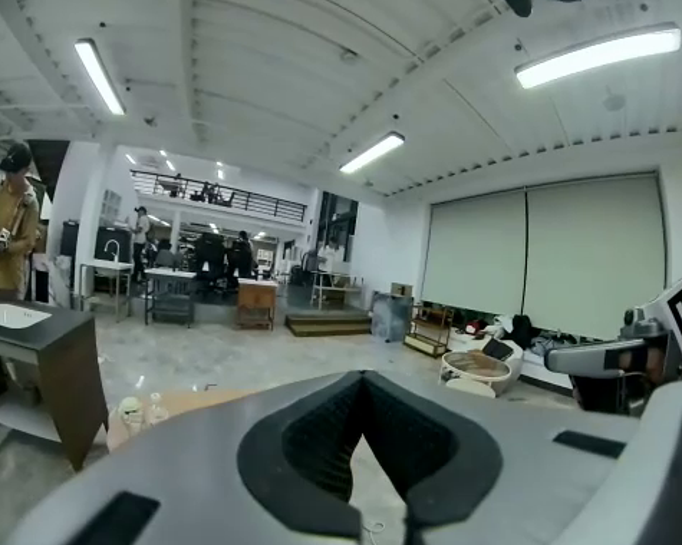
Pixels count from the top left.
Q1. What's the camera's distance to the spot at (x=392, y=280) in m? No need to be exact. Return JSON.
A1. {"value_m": 4.4}

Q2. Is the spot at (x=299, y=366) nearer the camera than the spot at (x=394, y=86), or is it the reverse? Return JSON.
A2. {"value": "spot at (x=394, y=86)"}

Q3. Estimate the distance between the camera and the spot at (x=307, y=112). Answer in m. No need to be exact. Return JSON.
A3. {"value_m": 2.2}

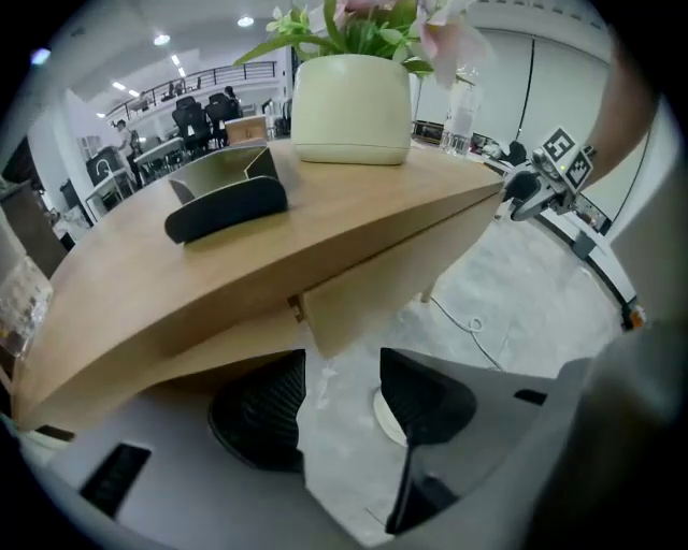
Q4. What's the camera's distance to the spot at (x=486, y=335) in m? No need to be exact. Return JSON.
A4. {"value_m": 0.4}

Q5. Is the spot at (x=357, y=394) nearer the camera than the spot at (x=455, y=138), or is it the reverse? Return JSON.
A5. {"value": "spot at (x=455, y=138)"}

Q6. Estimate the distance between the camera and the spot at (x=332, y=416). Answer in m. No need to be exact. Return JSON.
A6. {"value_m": 0.3}

